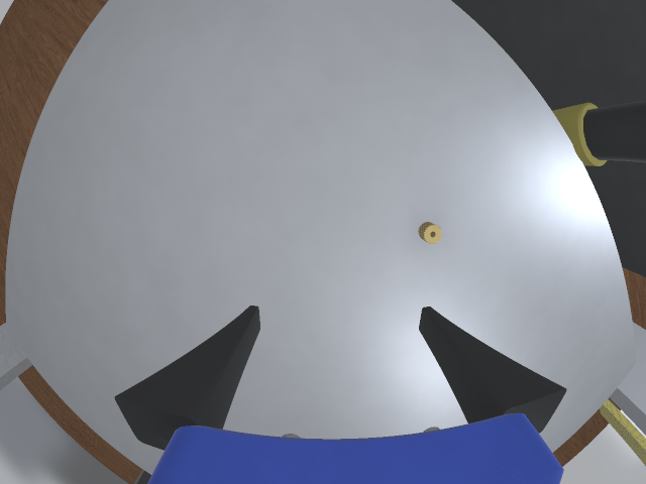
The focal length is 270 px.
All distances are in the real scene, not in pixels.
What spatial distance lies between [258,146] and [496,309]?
34.1cm

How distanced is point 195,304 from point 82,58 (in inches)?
16.51

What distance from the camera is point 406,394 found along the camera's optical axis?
1.067 ft

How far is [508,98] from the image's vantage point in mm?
236

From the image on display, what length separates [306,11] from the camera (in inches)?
8.82

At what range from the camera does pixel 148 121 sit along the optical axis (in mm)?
255

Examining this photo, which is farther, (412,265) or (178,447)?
(412,265)

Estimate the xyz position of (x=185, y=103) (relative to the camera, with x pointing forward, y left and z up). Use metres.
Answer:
(0.251, 0.154, 0.155)

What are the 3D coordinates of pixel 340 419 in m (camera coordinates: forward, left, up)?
(0.339, -0.026, -0.260)

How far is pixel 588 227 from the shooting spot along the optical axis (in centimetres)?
26.3

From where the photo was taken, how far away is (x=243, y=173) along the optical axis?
26.8 centimetres

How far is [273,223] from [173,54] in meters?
0.24

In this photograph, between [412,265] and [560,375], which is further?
[560,375]

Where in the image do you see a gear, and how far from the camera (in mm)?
(426, 231), 256 mm

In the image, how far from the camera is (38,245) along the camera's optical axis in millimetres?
299

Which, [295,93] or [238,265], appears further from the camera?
[238,265]

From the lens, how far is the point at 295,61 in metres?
0.24

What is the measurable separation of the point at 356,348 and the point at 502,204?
0.24 meters
